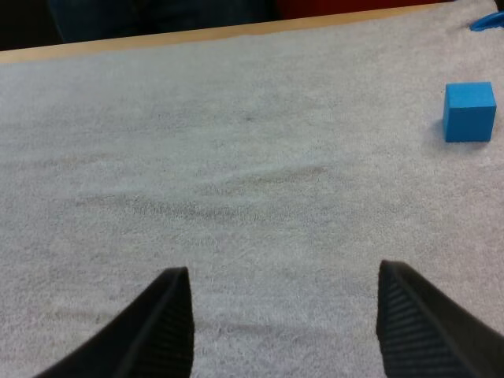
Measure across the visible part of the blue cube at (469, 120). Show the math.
Actual size ≈ 5.4 cm
Edge pixels: (469, 83), (469, 141)
Size in pixels = 141 − 83 = 58 px
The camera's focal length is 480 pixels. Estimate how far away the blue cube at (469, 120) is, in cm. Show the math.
Distance = focal length × actual size ÷ size in pixels = 480 × 5.4 ÷ 58 = 44.7 cm
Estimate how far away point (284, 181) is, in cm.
46.4
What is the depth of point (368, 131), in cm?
49.1
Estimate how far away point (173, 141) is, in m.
0.543
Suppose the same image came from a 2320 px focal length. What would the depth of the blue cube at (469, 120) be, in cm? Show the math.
Distance = focal length × actual size ÷ size in pixels = 2320 × 5.4 ÷ 58 = 216.0 cm
